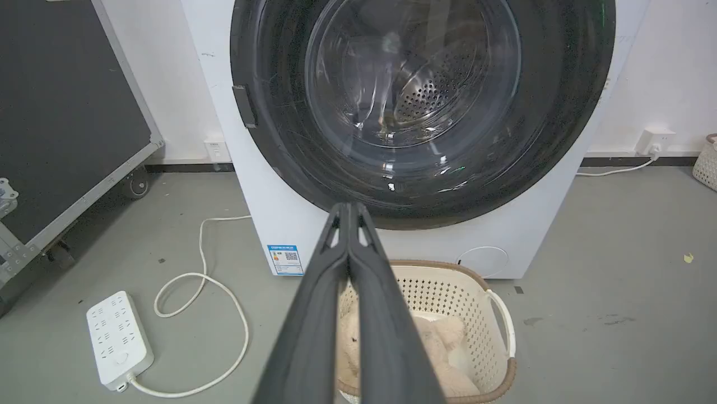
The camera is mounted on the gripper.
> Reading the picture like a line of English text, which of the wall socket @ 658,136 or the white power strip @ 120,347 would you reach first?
The white power strip
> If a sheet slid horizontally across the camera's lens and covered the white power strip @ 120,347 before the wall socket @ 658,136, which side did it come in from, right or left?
Left
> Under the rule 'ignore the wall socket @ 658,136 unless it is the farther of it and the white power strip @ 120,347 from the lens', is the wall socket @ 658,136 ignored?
No
